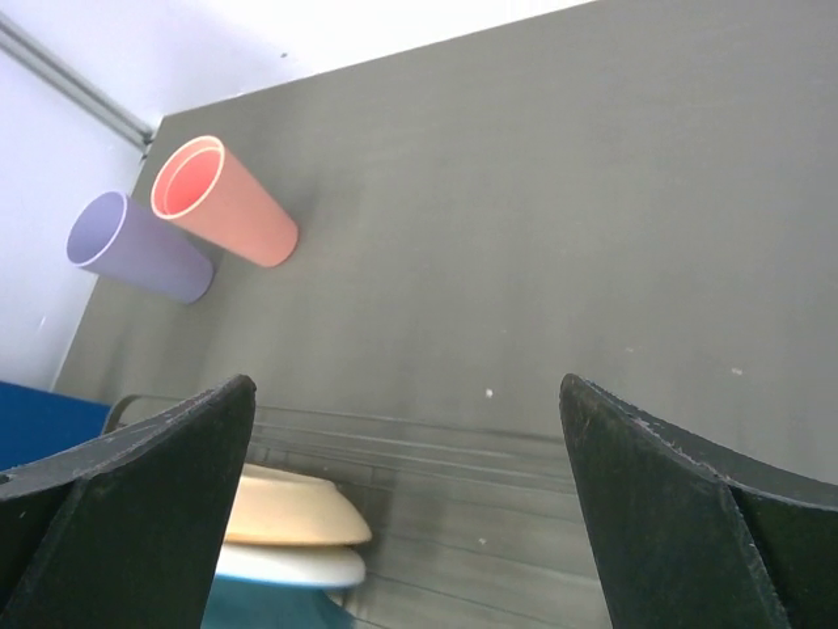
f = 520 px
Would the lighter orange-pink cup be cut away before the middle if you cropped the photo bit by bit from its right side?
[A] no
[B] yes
A
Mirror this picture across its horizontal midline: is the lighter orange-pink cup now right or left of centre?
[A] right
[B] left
B
